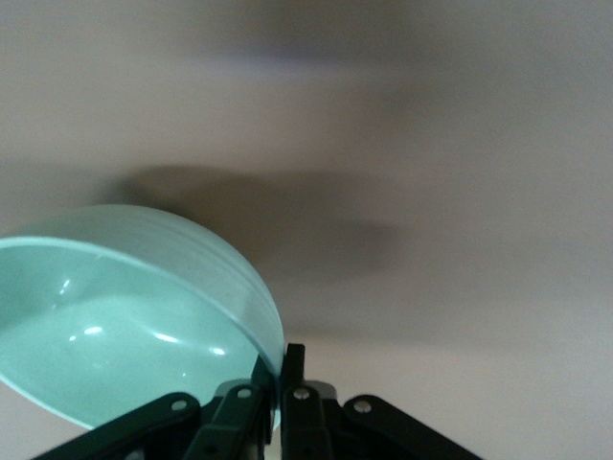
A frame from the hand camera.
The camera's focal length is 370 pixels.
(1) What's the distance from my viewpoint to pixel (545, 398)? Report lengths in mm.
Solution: 261 mm
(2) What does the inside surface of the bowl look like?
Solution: It is smooth and glossy, with small bright reflections of light.
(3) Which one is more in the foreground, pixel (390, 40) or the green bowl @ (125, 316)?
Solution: pixel (390, 40)
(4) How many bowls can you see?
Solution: There is one bowl in view.
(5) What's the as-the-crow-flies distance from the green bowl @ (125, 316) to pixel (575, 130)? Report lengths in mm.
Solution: 223 mm
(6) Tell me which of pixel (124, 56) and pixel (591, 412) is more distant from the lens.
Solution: pixel (591, 412)
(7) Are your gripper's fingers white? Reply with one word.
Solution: No
